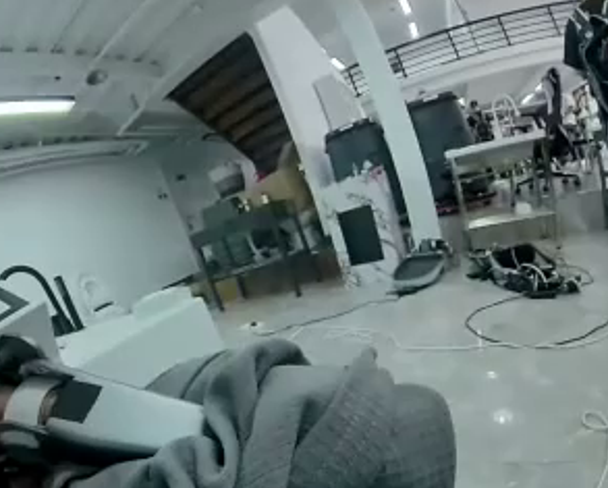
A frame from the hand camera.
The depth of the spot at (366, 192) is 230 cm.
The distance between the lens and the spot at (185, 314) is 52 cm.
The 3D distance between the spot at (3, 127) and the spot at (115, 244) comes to 196 cm.
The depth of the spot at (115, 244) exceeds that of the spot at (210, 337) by 320 cm.
